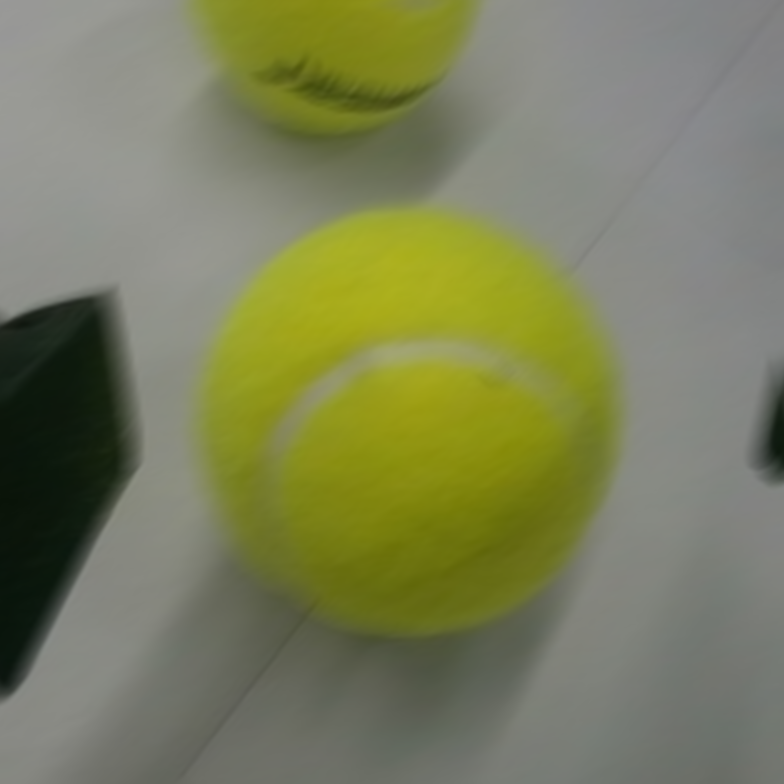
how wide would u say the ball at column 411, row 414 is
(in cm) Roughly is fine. about 6 cm
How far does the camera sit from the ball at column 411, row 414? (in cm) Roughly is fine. about 9 cm
